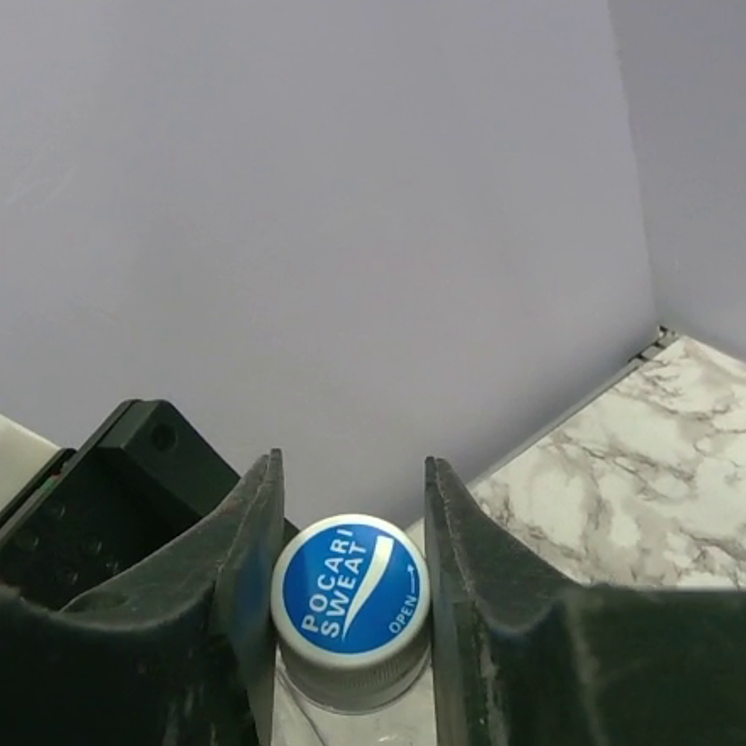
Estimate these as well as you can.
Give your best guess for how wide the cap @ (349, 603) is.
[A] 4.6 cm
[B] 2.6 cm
[B]
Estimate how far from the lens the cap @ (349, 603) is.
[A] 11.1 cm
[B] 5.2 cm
[A]
